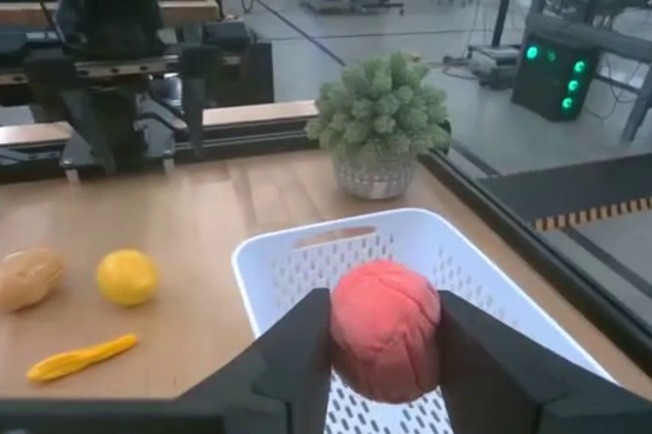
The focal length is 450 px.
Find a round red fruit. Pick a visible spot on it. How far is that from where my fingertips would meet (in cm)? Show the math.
Where the fingertips would meet: at (379, 322), depth: about 10.9 cm
Round red fruit: at (386, 331), depth: about 9.4 cm
Ahead = object depth - fingertip depth = 9.4 - 10.9 = -1.5 cm
Right of the fingertips: about 0.0 cm
Down from the fingertips: about -0.1 cm
Straight-line distance = sqrt(ahead^2 + right^2 + down^2) = sqrt((-1.5)^2 + 0.0^2 + (-0.1)^2) = 1.5 cm
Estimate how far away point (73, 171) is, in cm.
50.8
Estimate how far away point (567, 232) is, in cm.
208.2
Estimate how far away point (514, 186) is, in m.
2.35
